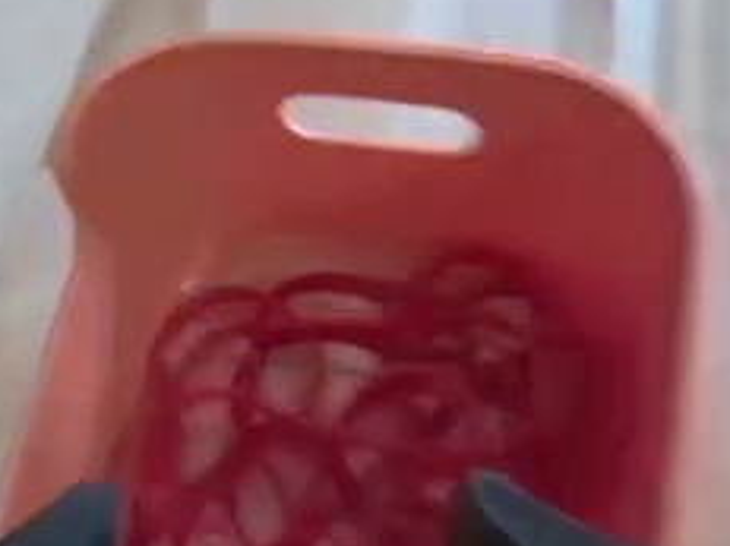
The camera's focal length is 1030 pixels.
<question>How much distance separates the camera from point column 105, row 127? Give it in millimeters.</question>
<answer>174 mm</answer>
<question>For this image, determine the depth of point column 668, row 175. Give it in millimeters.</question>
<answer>159 mm</answer>
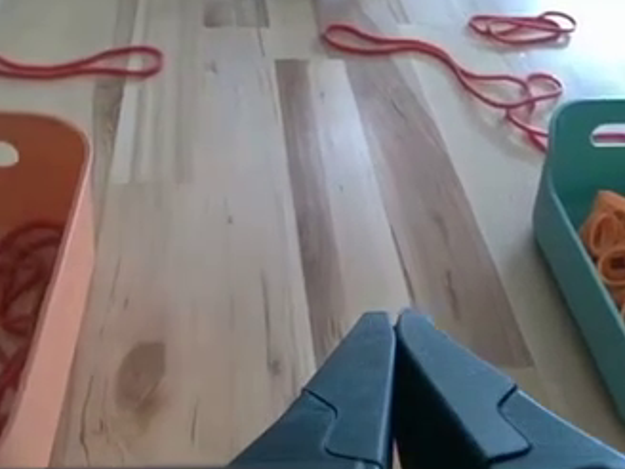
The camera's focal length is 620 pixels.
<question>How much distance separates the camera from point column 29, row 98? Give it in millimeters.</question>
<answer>343 mm</answer>
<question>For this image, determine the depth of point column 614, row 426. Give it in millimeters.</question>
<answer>227 mm</answer>
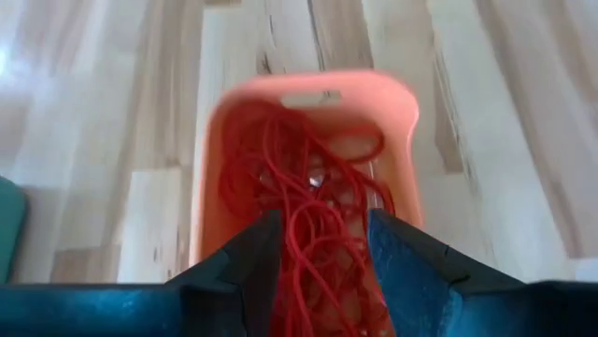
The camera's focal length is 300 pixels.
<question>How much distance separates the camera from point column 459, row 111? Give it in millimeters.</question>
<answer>204 mm</answer>
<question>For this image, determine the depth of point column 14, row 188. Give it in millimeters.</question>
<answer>193 mm</answer>
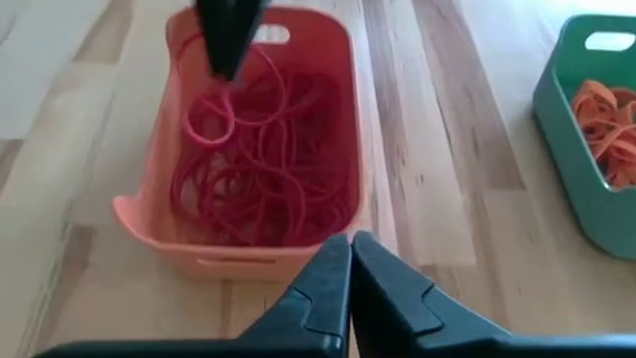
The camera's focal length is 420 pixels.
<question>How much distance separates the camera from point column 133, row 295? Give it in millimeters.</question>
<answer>204 mm</answer>
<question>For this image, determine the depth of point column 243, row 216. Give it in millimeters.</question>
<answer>223 mm</answer>
